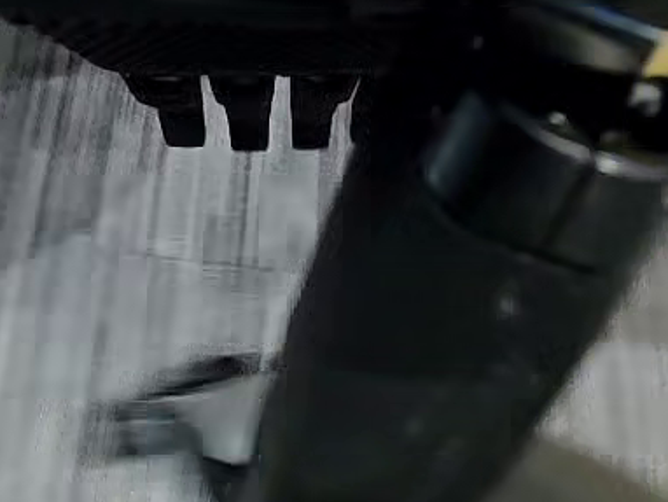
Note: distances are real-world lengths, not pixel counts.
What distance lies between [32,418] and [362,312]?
2.050 ft

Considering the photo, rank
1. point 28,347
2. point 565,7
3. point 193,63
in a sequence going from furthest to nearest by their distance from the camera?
point 28,347
point 193,63
point 565,7

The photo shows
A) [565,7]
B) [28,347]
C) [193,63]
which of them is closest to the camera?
[565,7]

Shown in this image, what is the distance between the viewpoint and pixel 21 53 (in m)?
0.632

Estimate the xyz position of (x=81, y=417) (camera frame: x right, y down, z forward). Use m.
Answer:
(-0.281, 0.185, 0.577)

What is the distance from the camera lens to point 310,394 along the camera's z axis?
7.8 cm

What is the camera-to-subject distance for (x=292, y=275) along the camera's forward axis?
668mm

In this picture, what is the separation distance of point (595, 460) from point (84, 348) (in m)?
0.586

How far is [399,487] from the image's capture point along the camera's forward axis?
0.256 ft

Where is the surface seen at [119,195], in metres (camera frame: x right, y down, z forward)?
(-0.264, -0.069, 0.631)

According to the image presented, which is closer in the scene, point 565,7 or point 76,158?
point 565,7

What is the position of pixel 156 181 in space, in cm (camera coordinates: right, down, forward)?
(-22.3, -8.7, 64.6)

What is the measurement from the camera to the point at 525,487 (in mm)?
102

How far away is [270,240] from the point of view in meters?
0.668

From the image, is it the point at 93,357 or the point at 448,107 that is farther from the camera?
the point at 93,357

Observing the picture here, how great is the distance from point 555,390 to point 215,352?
0.590m

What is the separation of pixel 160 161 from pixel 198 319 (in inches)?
8.07

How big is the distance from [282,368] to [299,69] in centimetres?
4.6

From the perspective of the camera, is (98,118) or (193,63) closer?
(193,63)

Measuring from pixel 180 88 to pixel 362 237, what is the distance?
6.9 cm

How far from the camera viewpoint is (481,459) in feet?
0.241

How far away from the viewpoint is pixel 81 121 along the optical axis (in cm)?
63.5

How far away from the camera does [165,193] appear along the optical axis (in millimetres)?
646
